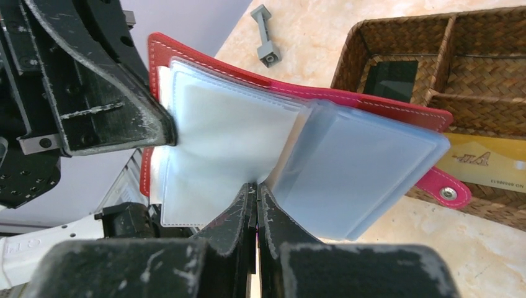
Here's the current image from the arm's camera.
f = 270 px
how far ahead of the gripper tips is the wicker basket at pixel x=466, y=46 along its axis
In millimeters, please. The wicker basket at pixel x=466, y=46 is 217 mm ahead.
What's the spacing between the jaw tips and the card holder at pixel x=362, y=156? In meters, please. 0.059 m.
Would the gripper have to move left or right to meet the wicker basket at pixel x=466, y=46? The answer is right.
